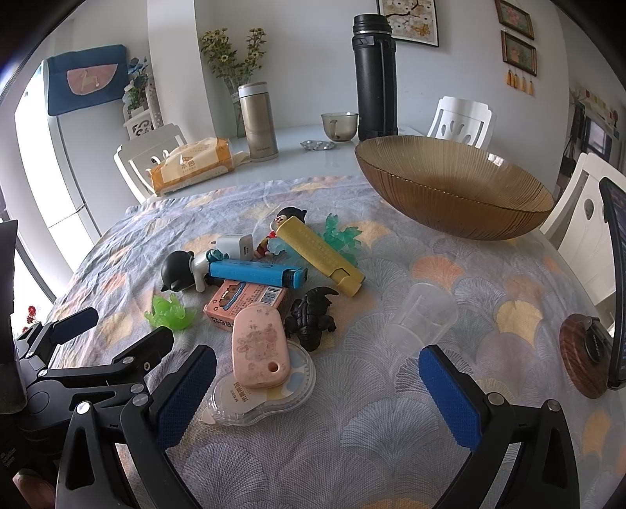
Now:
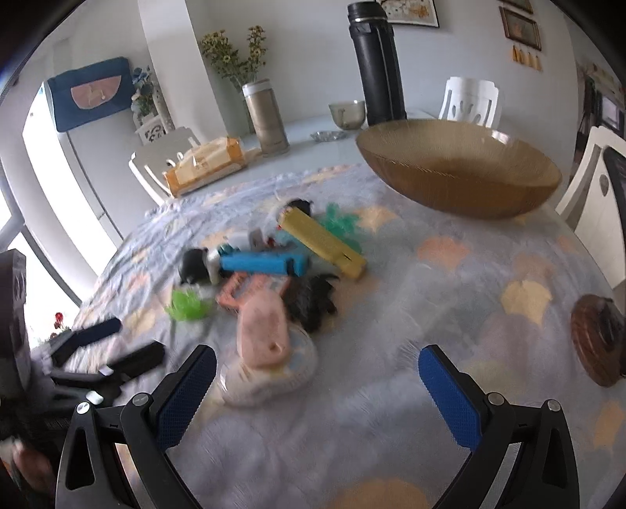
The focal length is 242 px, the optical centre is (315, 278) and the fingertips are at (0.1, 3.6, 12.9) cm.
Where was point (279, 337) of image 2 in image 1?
[277, 354]
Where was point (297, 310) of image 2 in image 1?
[295, 326]
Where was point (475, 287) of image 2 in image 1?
[471, 306]
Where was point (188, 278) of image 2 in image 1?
[172, 283]
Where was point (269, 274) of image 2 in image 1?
[262, 285]
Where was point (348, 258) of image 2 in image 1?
[346, 272]
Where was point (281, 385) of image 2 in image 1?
[278, 406]
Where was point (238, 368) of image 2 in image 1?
[231, 387]
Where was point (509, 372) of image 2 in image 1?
[506, 389]
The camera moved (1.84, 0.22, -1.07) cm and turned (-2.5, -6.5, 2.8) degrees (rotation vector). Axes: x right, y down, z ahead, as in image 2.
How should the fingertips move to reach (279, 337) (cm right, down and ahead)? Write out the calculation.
Match in image 1: (277, 354)
Lens distortion: small
Without the rotation = (277, 354) rotated by (2.5, 6.5, -2.8) degrees = (308, 343)
Disparity in x = 308 - 279 = 29 px
Pixels from centre = 308 - 315 = -7 px
Depth = (focal length · move right - pixels from centre · move ahead) / disparity = (242 · 1.84 - (-7) · (-1.07)) / 29 = (445.28 - 7.49) / 29 = 437.79 / 29 = 15.1 cm
Right of the camera = (x - centre x) · depth / focal length = (279 - 315) · 15.1 / 242 = -2.2 cm
Down from the camera = (y - centre y) · depth / focal length = (337 - 278) · 15.1 / 242 = 3.7 cm
From the fingertips = (right, down, depth) - fingertips = (-2.2, 3.7, 15.1) - (0.1, 3.6, 12.9) = (-2.3, 0.1, 2.2) cm
Is that point where the fingertips would close? no
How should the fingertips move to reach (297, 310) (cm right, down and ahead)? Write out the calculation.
Match in image 1: (295, 326)
Lens distortion: small
Without the rotation = (295, 326) rotated by (2.5, 6.5, -2.8) degrees = (325, 315)
Disparity in x = 325 - 297 = 28 px
Pixels from centre = 325 - 315 = 10 px
Depth = (focal length · move right - pixels from centre · move ahead) / disparity = (242 · 1.84 - 10 · (-1.07)) / 28 = (445.28 - (-10.7)) / 28 = 455.98 / 28 = 16.3 cm
Right of the camera = (x - centre x) · depth / focal length = (297 - 315) · 16.3 / 242 = -1.2 cm
Down from the camera = (y - centre y) · depth / focal length = (310 - 278) · 16.3 / 242 = 2.2 cm
From the fingertips = (right, down, depth) - fingertips = (-1.2, 2.2, 16.3) - (0.1, 3.6, 12.9) = (-1.3, -1.4, 3.4) cm
Is that point where the fingertips would close? no
